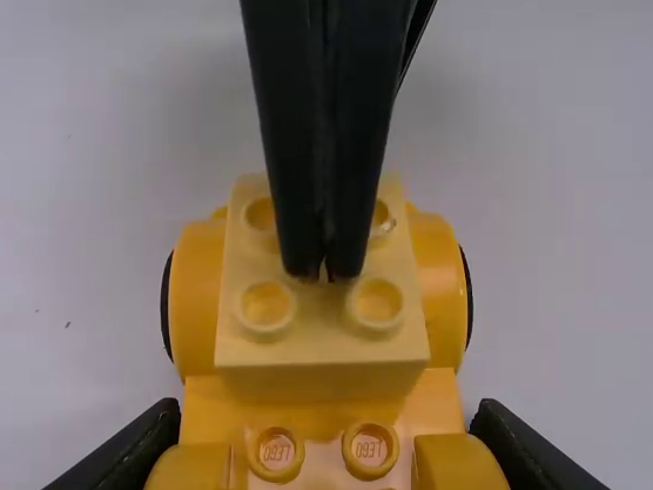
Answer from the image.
Question: Pick the nearer of the studded block near (320, 342) and point (581, 34).
Answer: the studded block near (320, 342)

Question: Pick the nearer of point (580, 173) and the glossy yellow car near (209, 411).
Answer: the glossy yellow car near (209, 411)

Question: Pick the nearer of point (120, 465) and point (570, 159).
Answer: point (120, 465)

Question: So how far is the studded block near (320, 342) from the glossy yellow car near (209, 411)? (Unit: centimeters)
Answer: 2.8cm

Question: how far is point (581, 34) from point (570, 159) in real life
(Unit: centimeters)
Answer: 6.5cm

Question: Camera distance of point (324, 281)? (Unit: centimeters)
Answer: 7.2cm

